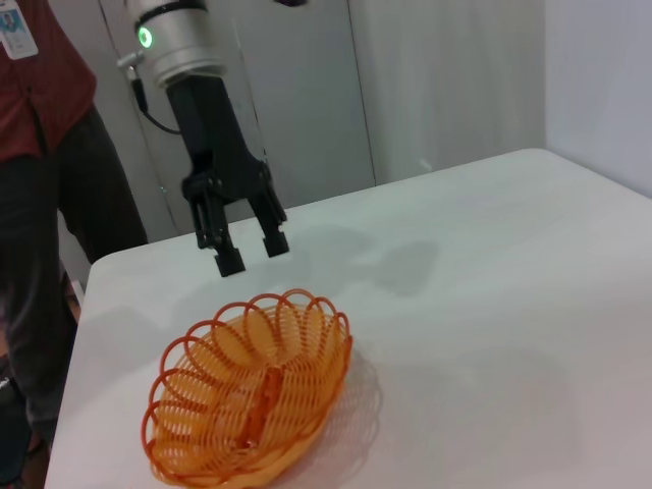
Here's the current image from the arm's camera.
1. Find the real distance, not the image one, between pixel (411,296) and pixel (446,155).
905 millimetres
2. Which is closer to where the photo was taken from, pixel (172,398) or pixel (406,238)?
pixel (172,398)
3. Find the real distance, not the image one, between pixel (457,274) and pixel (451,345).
111 millimetres
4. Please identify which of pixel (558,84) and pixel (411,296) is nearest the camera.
pixel (411,296)
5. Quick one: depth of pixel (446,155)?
1420 millimetres
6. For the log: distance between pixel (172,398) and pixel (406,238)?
329 millimetres
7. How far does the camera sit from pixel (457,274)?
596 millimetres
